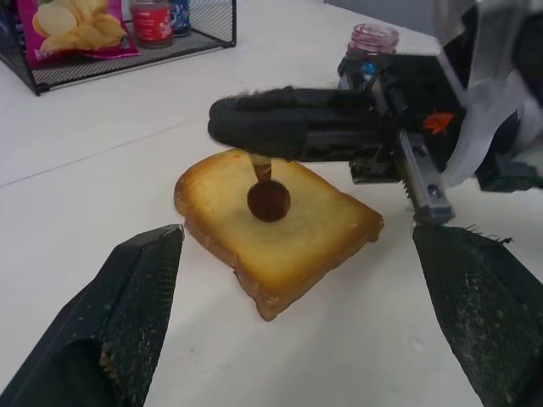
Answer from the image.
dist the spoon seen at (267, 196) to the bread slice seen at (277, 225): 2.1 cm
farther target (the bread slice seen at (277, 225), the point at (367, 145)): The bread slice seen at (277, 225)
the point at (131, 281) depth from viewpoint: 6.7 cm
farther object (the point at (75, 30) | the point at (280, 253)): The point at (75, 30)
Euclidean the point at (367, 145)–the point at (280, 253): 8.0 cm
